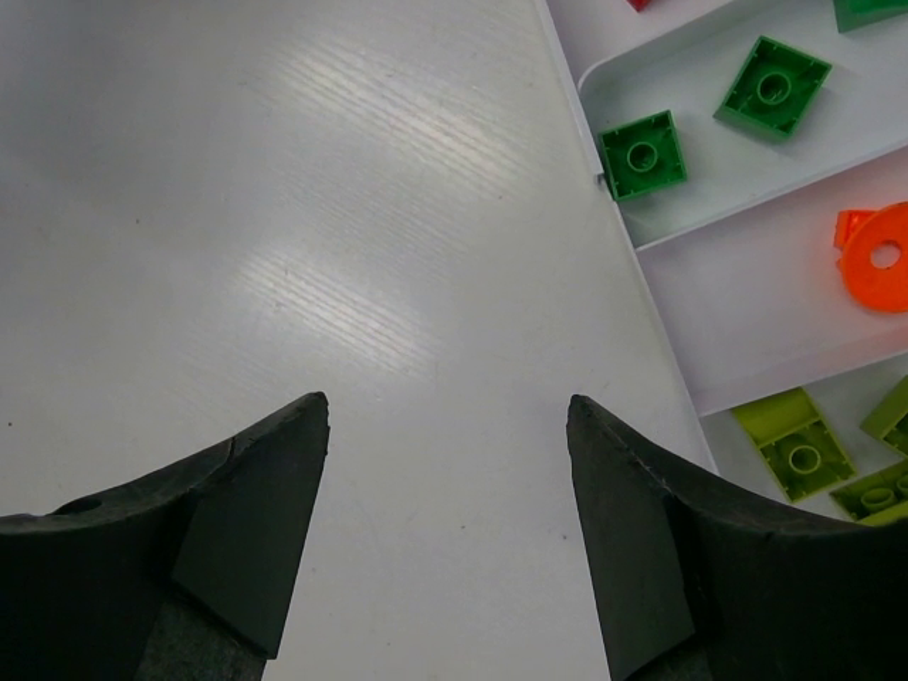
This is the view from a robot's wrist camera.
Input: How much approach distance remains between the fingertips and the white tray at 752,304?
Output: 10.2 cm
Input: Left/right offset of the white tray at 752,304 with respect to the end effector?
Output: 14.2 cm right
